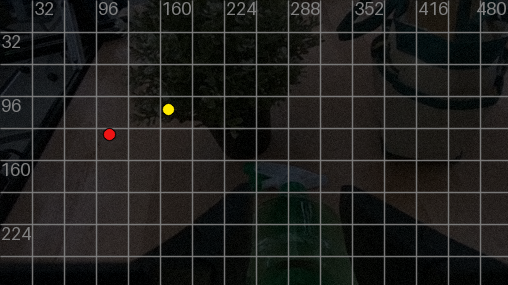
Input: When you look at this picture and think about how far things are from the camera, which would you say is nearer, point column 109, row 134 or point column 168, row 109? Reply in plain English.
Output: I'd say point column 168, row 109.
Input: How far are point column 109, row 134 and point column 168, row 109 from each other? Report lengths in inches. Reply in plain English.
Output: Roughly 9.5in.
